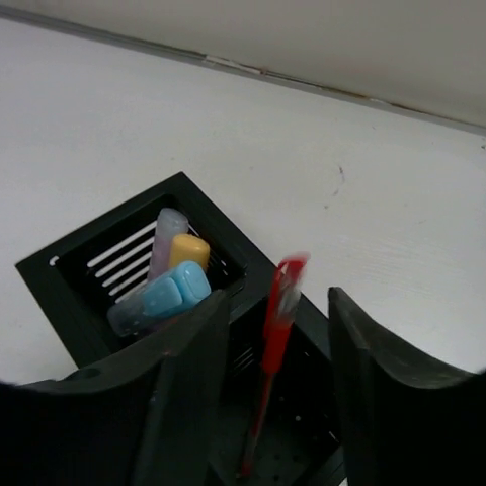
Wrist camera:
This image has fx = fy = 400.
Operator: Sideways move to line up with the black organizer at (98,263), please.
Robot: Left: 11.0 cm.
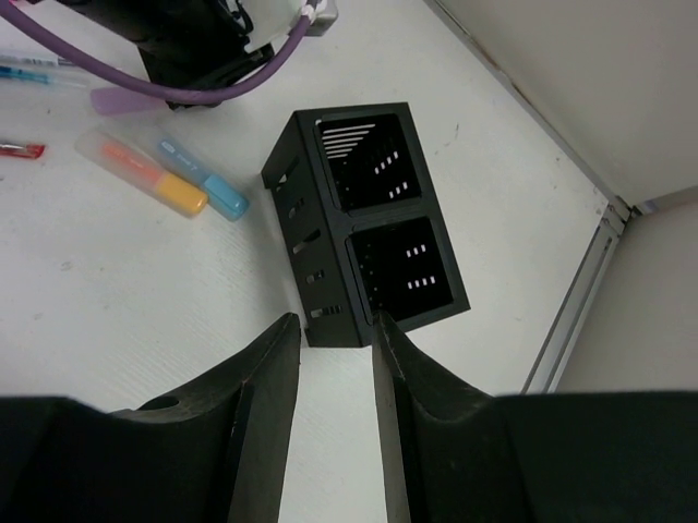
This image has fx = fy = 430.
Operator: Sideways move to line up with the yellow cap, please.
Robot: Left: 14.2 cm.
